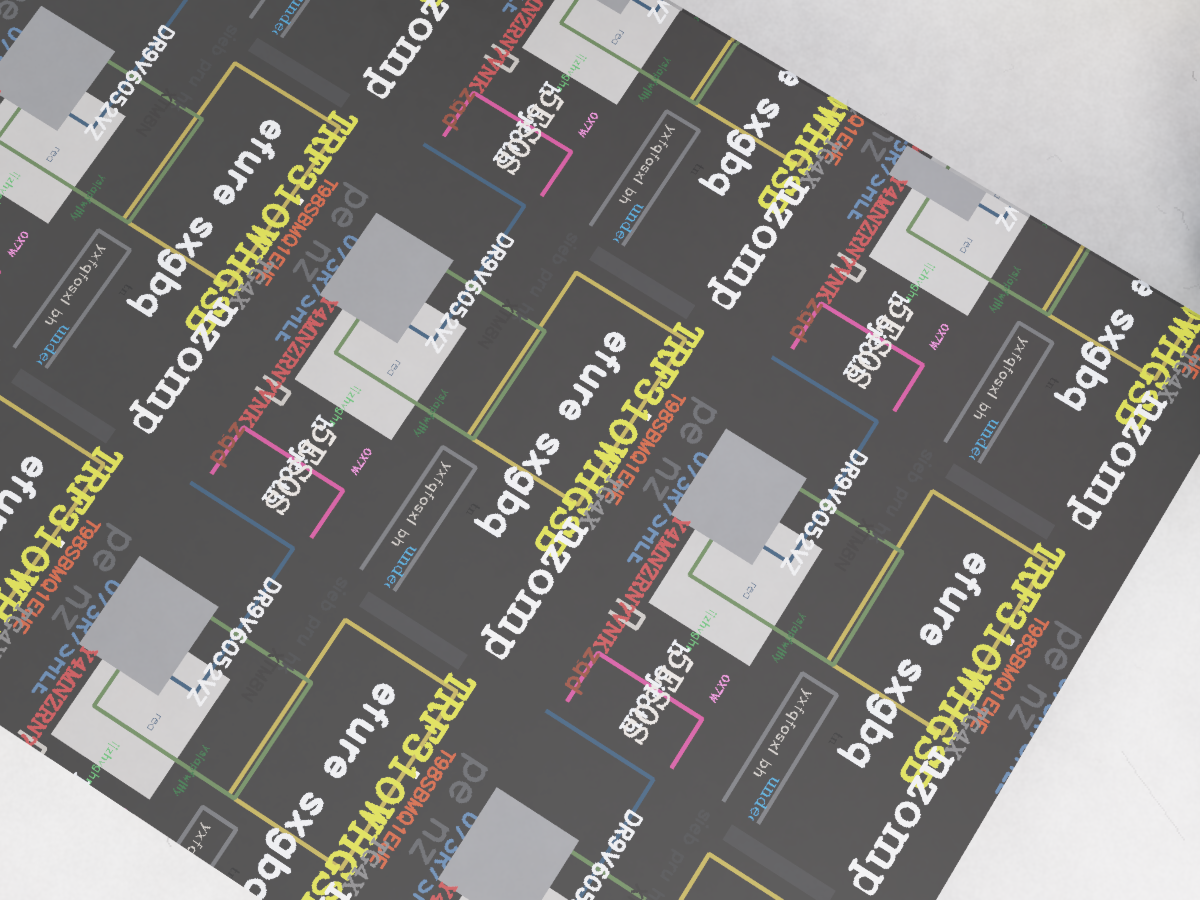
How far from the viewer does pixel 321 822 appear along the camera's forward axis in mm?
322

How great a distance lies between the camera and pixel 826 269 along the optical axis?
0.341 m

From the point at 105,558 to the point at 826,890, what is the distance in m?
0.122

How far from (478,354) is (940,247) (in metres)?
0.076

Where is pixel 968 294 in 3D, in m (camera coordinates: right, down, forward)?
(0.059, -0.025, 0.340)

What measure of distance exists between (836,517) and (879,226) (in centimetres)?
4.8

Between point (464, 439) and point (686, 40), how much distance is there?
0.076 meters

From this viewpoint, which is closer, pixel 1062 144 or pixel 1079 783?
pixel 1079 783

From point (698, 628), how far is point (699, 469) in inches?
0.99

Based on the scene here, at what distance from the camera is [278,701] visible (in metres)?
0.326

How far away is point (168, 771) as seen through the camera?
12.76 inches

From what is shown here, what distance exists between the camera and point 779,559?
0.331 meters

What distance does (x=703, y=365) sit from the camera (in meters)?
0.337

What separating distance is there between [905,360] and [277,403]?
10.0 cm

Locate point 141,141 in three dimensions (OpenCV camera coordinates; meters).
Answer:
(-0.074, -0.050, 0.345)

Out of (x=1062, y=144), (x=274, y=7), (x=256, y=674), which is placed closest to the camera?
(x=256, y=674)

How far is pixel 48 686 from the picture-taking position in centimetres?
32.7

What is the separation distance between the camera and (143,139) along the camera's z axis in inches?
13.58

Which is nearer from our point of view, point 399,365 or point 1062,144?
point 399,365

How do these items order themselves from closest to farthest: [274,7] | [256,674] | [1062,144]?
[256,674], [274,7], [1062,144]

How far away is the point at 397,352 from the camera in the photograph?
338 millimetres

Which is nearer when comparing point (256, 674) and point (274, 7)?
point (256, 674)

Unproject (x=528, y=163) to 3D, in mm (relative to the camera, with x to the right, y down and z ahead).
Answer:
(-12, -46, 344)
